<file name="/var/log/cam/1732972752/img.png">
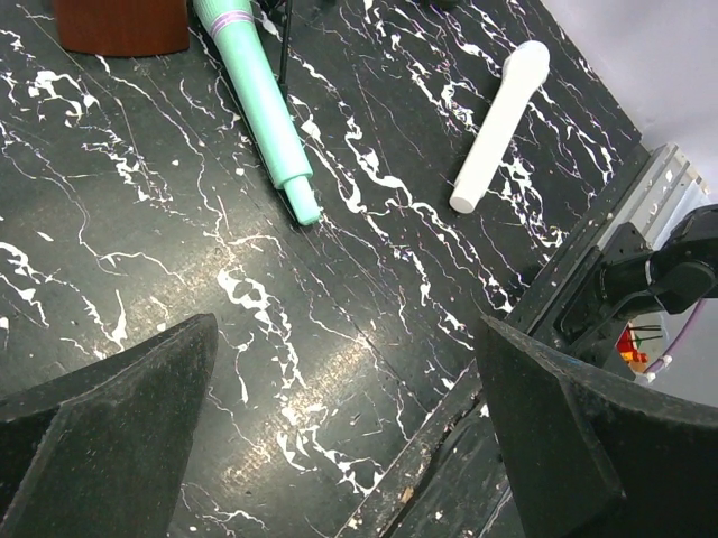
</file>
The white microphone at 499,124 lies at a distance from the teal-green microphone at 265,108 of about 244 mm.
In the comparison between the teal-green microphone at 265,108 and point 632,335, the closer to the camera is the teal-green microphone at 265,108.
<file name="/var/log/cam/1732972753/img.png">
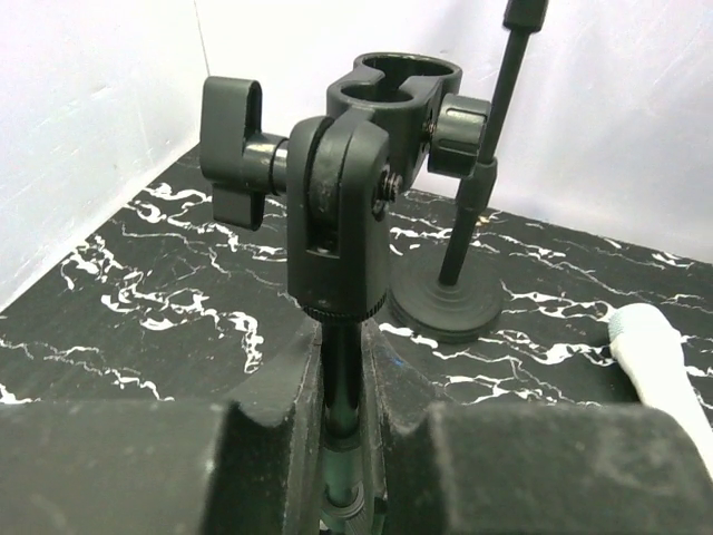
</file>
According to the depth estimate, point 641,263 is 453 mm from the camera.
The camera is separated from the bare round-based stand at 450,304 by 386 mm.
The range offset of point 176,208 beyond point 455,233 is 133 mm.
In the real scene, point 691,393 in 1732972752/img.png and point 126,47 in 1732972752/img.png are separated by 679 mm, point to point.
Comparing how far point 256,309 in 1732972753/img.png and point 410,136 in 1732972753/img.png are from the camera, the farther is point 256,309 in 1732972753/img.png.
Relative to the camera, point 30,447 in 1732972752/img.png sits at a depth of 62 mm.
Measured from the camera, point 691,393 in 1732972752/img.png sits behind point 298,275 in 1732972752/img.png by 159 mm.
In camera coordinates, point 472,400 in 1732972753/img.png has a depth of 342 mm.
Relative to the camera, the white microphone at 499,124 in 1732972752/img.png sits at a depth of 447 mm.
